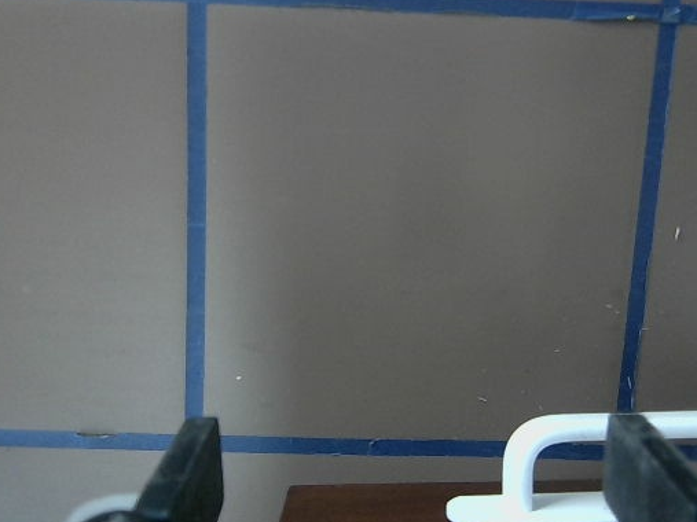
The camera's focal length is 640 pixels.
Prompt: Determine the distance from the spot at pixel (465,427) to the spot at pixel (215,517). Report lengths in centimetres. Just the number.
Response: 23.8

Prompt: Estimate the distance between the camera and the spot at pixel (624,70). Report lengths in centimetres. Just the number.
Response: 33.1

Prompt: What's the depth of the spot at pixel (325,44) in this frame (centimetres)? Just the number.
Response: 32.9

